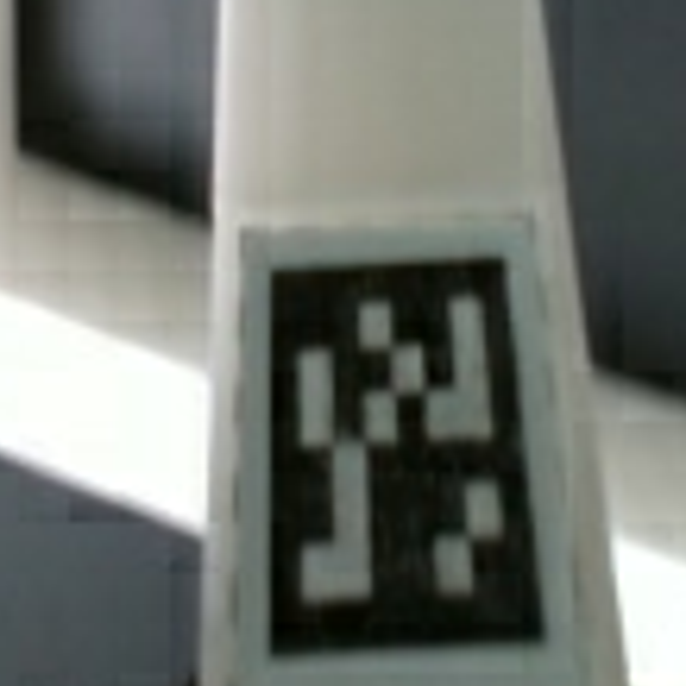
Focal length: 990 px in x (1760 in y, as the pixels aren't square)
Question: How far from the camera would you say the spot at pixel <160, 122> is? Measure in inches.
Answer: 8.0 inches

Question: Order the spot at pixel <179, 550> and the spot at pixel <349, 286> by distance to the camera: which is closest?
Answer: the spot at pixel <349, 286>

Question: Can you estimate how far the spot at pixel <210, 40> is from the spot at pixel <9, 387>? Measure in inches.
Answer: 2.1 inches

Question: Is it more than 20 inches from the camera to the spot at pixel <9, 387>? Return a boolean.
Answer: false

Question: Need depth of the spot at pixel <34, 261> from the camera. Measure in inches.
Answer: 7.6 inches

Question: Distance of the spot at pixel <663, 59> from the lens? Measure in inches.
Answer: 7.0 inches

